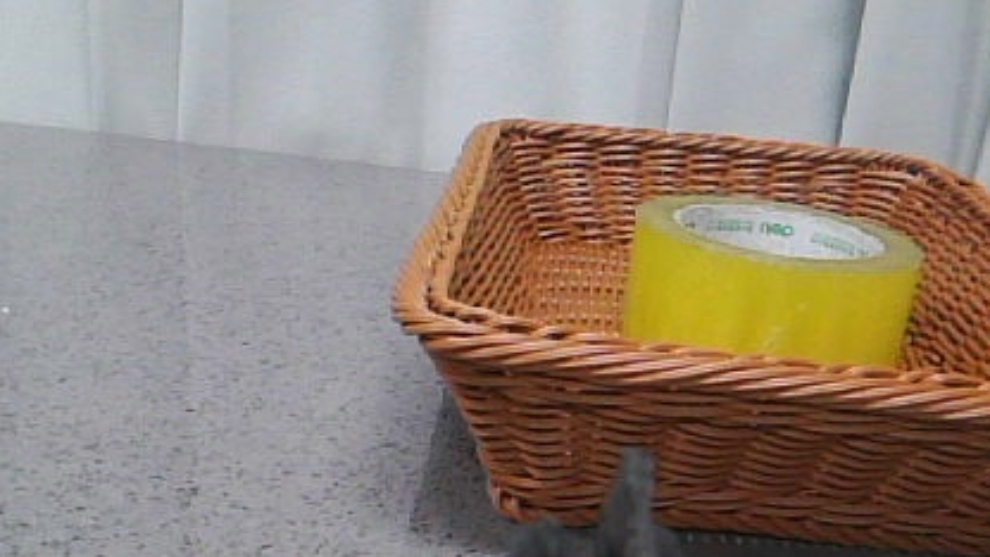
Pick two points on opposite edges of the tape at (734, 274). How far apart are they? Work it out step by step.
Actual span ≈ 10.3 cm
Edge pixels: (632, 261), (913, 297)
Apparent span = √((913 - 632)² + (297 - 261)²) = 283 px
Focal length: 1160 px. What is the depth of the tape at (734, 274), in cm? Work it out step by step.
Distance from the camera = focal length × actual span / apparent span = 1160 × 10.3 / 283 = 42.2 cm
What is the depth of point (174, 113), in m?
0.76
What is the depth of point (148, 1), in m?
0.73
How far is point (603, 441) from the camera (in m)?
0.31
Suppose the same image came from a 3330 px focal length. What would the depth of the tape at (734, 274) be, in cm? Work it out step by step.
Distance from the camera = focal length × actual span / apparent span = 3330 × 10.3 / 283 = 121.2 cm
